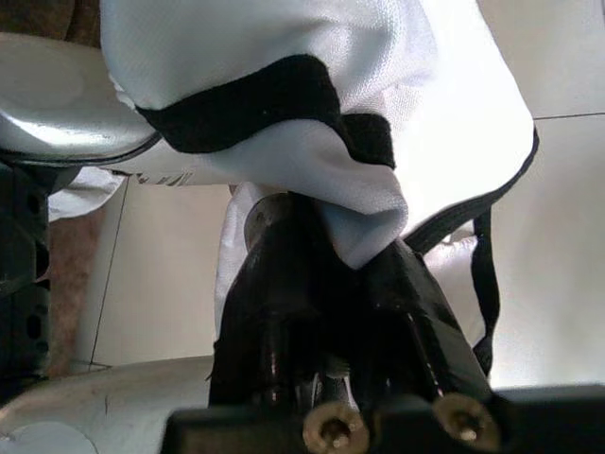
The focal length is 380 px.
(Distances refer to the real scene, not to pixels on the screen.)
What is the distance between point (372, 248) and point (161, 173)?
27.2 cm

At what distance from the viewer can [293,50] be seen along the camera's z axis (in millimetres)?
61

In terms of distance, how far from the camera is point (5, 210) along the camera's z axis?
210mm

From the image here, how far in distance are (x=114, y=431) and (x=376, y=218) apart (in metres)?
0.200

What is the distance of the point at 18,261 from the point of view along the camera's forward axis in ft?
0.683

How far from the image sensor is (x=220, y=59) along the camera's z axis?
6.1 centimetres

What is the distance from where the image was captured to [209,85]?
6.3 centimetres

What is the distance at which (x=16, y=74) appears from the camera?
223 mm

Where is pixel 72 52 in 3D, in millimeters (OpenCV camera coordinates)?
(-147, -109, 243)

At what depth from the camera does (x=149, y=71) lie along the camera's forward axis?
2.43 inches

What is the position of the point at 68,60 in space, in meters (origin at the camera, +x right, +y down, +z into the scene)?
(-0.147, -0.103, 0.240)

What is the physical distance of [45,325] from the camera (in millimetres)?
229

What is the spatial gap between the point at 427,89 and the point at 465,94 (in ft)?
0.071

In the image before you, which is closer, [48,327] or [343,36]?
[343,36]

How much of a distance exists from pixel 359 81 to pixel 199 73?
27 millimetres

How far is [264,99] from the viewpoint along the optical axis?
62 millimetres

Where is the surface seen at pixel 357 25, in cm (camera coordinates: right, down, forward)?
(1.0, -3.2, 6.2)

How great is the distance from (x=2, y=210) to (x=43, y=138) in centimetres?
5.0

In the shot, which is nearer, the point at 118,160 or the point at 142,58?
the point at 142,58

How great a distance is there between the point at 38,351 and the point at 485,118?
0.256 m

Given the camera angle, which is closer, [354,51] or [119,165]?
[354,51]
